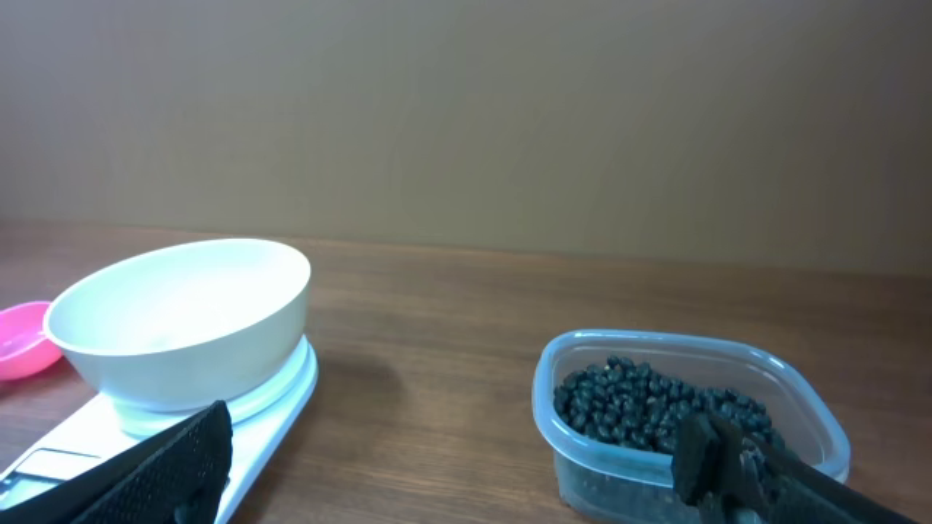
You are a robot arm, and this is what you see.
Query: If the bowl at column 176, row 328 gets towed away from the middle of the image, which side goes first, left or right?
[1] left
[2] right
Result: 1
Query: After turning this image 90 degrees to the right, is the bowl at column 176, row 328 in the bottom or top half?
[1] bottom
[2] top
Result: 2
